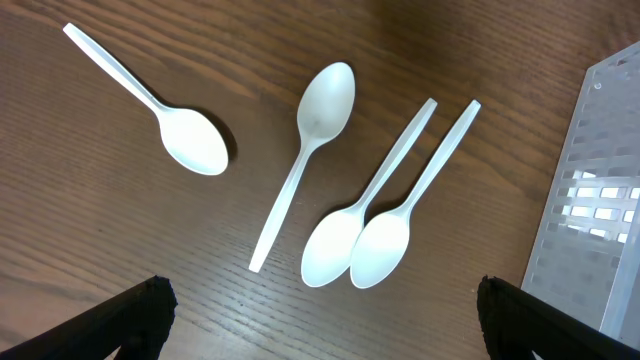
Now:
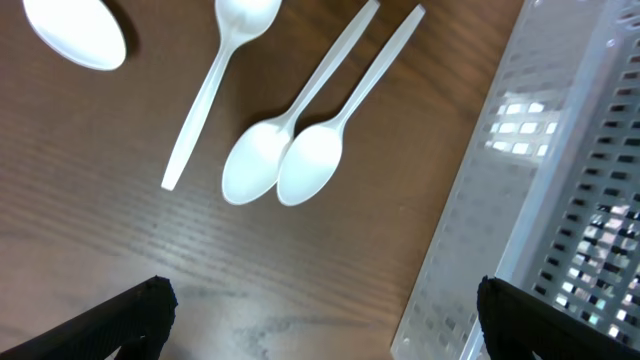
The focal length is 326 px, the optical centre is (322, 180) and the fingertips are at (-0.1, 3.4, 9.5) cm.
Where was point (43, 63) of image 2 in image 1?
[168, 171]
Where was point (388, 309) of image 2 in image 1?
out of view
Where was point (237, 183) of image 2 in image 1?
[314, 268]
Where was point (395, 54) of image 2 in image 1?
[455, 144]
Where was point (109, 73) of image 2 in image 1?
[215, 177]
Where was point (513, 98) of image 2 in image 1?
[583, 181]
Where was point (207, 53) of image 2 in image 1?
[289, 156]
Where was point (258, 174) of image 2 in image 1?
[332, 259]
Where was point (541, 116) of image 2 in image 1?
[616, 202]
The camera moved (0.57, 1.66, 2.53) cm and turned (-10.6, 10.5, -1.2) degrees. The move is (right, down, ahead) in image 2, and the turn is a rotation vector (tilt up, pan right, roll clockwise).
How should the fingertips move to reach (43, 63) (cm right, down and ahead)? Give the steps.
In image 1: (168, 171)
Lens distortion: small, but there's too little parallax to triangulate reliably
Depth ~ 19.0 cm
Right of the camera ~ -16.5 cm
Down from the camera ~ -6.9 cm
From the fingertips = (right, down, depth) - fingertips = (-16.5, -6.9, 19.0) - (-0.1, 3.4, 9.5) = (-16.4, -10.3, 9.5) cm
Is that point where the fingertips would close? no
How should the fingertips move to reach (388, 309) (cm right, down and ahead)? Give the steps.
In image 1: out of view, so can't triangulate
Depth ~ 26.8 cm
Right of the camera = (x - centre x) * depth / focal length = (388 - 322) * 26.8 / 326 = 5.4 cm
Down from the camera = (y - centre y) * depth / focal length = (309 - 180) * 26.8 / 326 = 10.6 cm
From the fingertips = (right, down, depth) - fingertips = (5.4, 10.6, 26.8) - (-0.1, 3.4, 9.5) = (5.5, 7.2, 17.3) cm
Is that point where the fingertips would close? no
